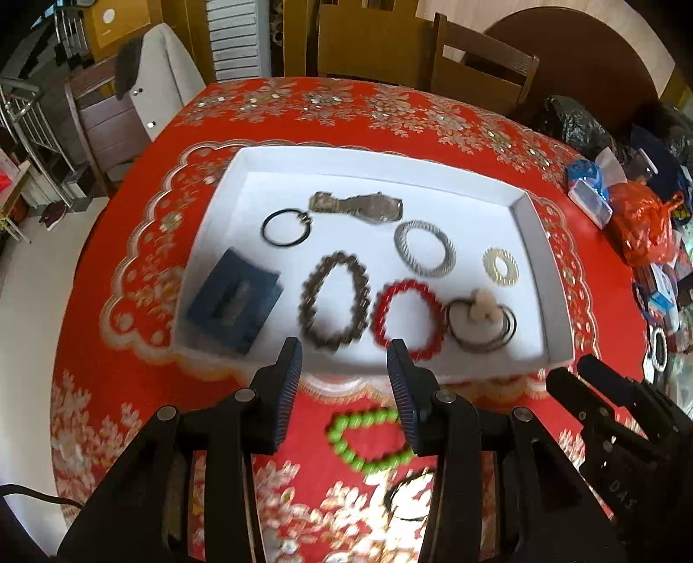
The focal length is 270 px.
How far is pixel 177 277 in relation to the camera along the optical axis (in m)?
0.207

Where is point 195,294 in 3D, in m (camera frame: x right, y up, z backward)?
(-0.112, -0.009, -0.181)

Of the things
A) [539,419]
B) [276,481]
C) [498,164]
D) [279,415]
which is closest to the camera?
[279,415]

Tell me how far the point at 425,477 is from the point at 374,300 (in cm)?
14.9

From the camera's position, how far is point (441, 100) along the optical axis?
15.88 inches

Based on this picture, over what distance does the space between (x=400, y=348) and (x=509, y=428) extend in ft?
0.188

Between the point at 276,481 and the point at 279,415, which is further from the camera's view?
the point at 276,481

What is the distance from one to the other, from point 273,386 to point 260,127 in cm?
34.5

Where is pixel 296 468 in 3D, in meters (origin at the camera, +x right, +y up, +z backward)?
(-0.033, -0.131, -0.154)

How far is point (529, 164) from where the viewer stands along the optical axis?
1.141 feet

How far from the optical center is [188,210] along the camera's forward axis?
23.8 centimetres

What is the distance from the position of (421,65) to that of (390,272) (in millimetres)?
813

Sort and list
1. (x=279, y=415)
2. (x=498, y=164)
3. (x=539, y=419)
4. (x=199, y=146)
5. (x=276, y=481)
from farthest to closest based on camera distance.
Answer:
1. (x=498, y=164)
2. (x=199, y=146)
3. (x=539, y=419)
4. (x=276, y=481)
5. (x=279, y=415)

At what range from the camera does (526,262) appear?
249 millimetres

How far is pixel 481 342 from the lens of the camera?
0.204 metres

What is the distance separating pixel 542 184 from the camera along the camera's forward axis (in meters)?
0.328

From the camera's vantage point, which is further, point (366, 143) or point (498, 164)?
point (498, 164)

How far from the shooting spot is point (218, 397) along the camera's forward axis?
0.557 feet

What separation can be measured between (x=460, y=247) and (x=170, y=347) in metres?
0.279

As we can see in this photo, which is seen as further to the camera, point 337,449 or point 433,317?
point 433,317

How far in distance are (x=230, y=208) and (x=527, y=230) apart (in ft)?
1.071

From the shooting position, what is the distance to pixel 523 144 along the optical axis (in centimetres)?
38.1

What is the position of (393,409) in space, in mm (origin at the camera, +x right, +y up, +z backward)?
(36, -91, -176)
